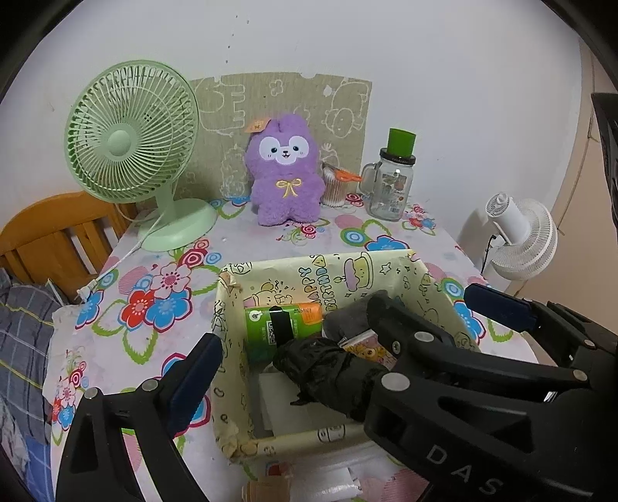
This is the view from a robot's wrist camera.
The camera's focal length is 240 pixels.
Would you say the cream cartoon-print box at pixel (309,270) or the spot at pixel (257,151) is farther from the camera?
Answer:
Probably the spot at pixel (257,151).
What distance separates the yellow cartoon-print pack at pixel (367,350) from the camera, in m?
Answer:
Approximately 0.179 meters.
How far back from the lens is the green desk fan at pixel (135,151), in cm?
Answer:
I'd say 21.1 centimeters.
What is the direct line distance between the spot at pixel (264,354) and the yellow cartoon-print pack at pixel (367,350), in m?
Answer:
My estimate is 0.097 meters.
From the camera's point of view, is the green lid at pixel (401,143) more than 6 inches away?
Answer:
yep
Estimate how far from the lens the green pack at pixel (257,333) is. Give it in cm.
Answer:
Roughly 21.0 centimeters from the viewpoint.
